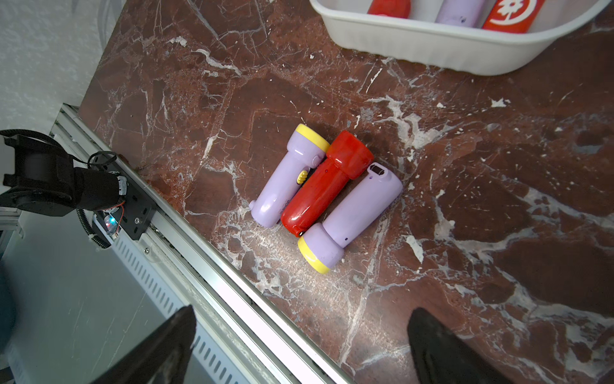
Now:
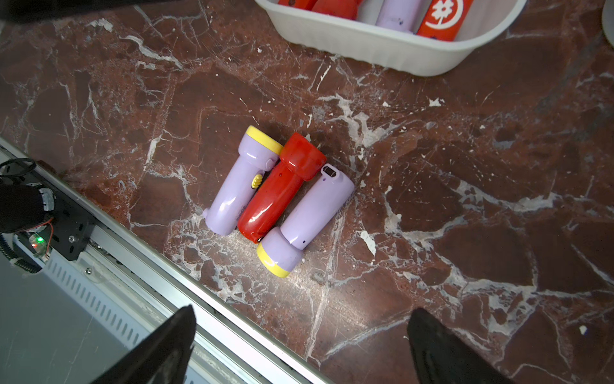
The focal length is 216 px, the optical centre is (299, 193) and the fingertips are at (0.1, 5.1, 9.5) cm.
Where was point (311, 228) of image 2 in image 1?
[355, 226]
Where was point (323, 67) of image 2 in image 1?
[374, 69]
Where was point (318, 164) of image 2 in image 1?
[365, 162]
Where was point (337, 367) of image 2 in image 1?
[373, 379]
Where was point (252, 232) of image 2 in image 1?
[294, 225]
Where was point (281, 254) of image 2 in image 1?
[323, 250]
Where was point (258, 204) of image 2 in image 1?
[302, 199]
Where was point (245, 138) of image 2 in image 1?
[294, 135]
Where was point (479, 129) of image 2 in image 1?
[555, 131]
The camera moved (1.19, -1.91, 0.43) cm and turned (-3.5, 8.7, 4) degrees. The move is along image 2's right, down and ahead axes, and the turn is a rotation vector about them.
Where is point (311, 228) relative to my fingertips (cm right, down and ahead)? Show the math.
Match in image 1: (355, 226)
Lens distortion: small
Without the rotation = (355, 226) rotated by (3.5, -8.7, -4) degrees = (322, 209)
Parallax in y = 209 − 228 = -19 px
Pixels from centre = 209 − 193 = 16 px
Depth = (focal length × move down − pixels from centre × move ahead) ÷ parallax = (216 × (-1.91) − 16 × 0.43) ÷ (-19) = (-412.56 − 6.88) ÷ (-19) = -419.44 ÷ (-19) = 22.1 cm
Right of the camera ≈ 1.2 cm
Down from the camera ≈ 3.3 cm
Offset = (right, down, depth) − fingertips = (1.2, 3.3, 22.1) − (0.1, 5.1, 9.5) = (1.1, -1.8, 12.6) cm
If I closed now, would that point be between the fingertips? no
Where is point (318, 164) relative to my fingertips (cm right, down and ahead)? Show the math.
Match in image 1: (365, 162)
Lens distortion: small
Without the rotation = (365, 162) rotated by (3.5, -8.7, -4) degrees = (328, 146)
Parallax in y = 146 − 164 = -18 px
Pixels from centre = 146 − 193 = -47 px
Depth = (focal length × move down − pixels from centre × move ahead) ÷ parallax = (216 × (-1.91) − (-47) × 0.43) ÷ (-18) = (-412.56 − (-20.21)) ÷ (-18) = -392.35 ÷ (-18) = 21.8 cm
Right of the camera = (x − centre x) × depth ÷ focal length = (318 − 299) × 21.8 ÷ 216 = 1.9 cm
Down from the camera = (y − centre y) × depth ÷ focal length = (164 − 193) × 21.8 ÷ 216 = -2.9 cm
Offset = (right, down, depth) − fingertips = (1.9, -2.9, 21.8) − (0.1, 5.1, 9.5) = (1.8, -8.0, 12.3) cm
If I closed now, would that point be between the fingertips? no
